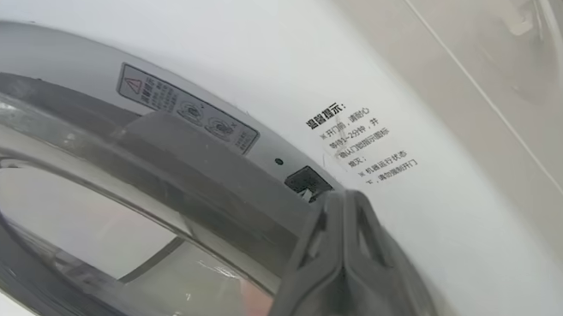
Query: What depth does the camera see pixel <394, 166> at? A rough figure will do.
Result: around 17 centimetres
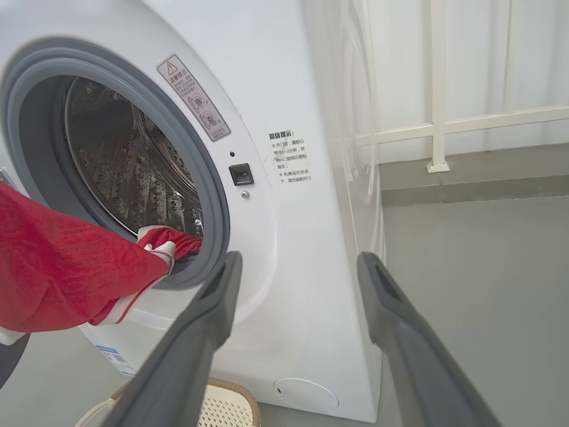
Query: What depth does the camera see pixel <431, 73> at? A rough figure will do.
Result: around 87 centimetres
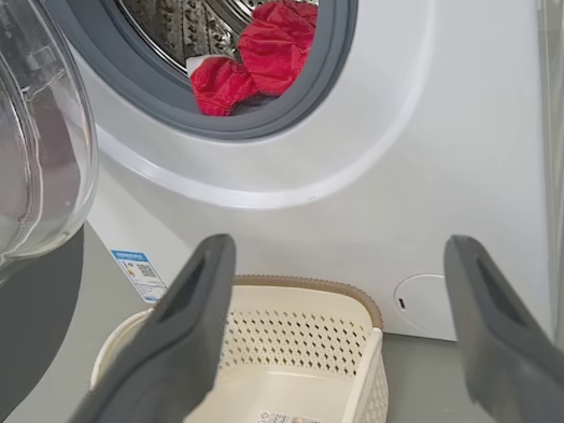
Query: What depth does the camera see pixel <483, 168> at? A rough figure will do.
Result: around 41 centimetres
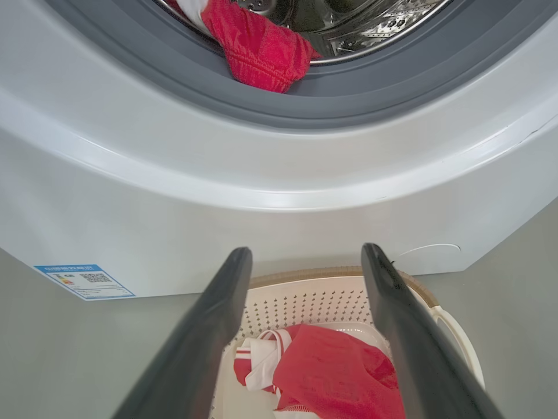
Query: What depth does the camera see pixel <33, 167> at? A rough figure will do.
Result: around 20 centimetres
